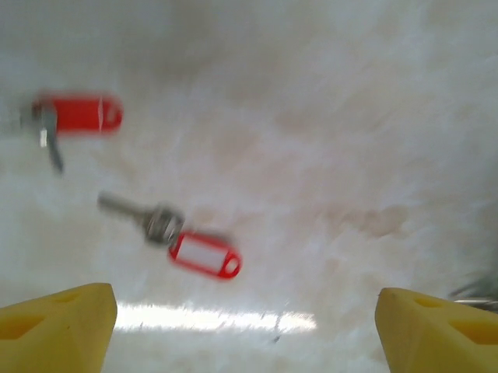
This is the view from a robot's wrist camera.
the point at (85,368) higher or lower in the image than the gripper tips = lower
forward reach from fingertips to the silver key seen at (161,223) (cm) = 10
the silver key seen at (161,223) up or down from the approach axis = down
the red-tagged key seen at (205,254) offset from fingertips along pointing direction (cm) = 9
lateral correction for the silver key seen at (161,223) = left
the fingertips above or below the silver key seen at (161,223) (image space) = below
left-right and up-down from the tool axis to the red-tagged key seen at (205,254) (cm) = left 3 / down 5
